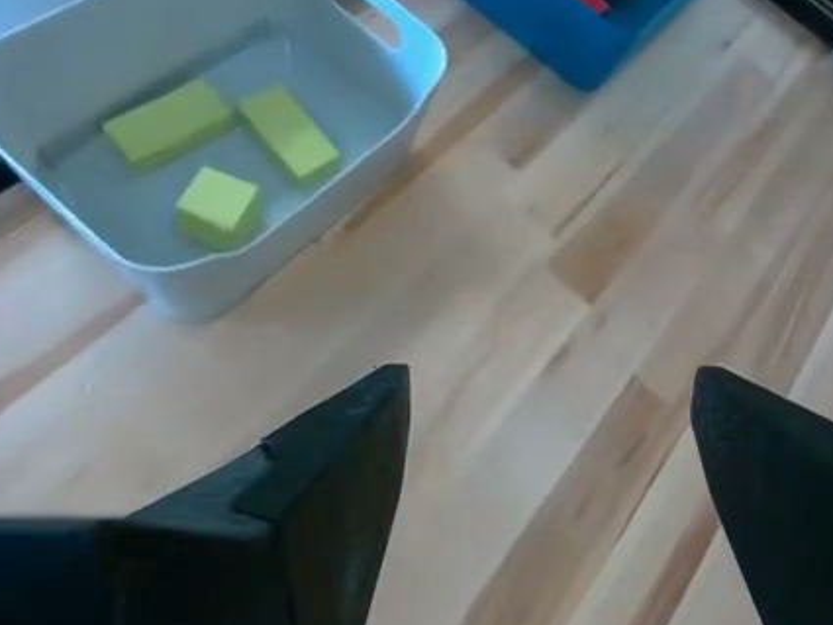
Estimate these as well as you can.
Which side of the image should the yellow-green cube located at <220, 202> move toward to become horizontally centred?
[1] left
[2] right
[2]
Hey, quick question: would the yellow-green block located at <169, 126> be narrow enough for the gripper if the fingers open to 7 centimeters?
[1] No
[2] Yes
[2]
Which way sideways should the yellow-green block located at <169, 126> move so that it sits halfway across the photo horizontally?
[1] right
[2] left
[1]
